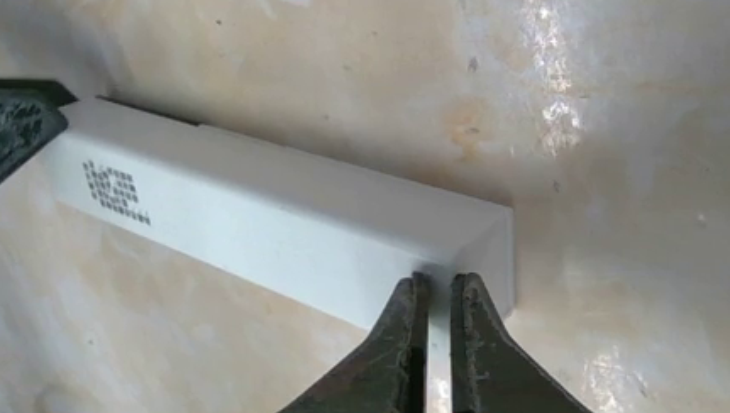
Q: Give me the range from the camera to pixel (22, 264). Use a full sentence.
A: The camera sees pixel (22, 264) at a depth of 360 millimetres.
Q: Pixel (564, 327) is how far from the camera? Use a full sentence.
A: Relative to the camera, pixel (564, 327) sits at a depth of 161 millimetres.
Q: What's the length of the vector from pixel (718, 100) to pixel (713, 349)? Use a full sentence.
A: The estimated distance from pixel (713, 349) to pixel (718, 100) is 52 millimetres.
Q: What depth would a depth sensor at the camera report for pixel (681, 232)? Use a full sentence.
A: Pixel (681, 232) lies at roughly 132 millimetres from the camera.
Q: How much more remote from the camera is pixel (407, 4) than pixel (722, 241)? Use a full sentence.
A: In this image, pixel (407, 4) is behind pixel (722, 241) by roughly 24 millimetres.
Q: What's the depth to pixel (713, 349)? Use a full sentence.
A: Looking through the camera, pixel (713, 349) is about 138 millimetres away.
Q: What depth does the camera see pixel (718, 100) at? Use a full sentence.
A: Pixel (718, 100) is at a depth of 117 millimetres.
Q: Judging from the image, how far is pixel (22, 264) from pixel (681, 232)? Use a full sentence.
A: The Euclidean distance from pixel (22, 264) to pixel (681, 232) measures 315 millimetres.
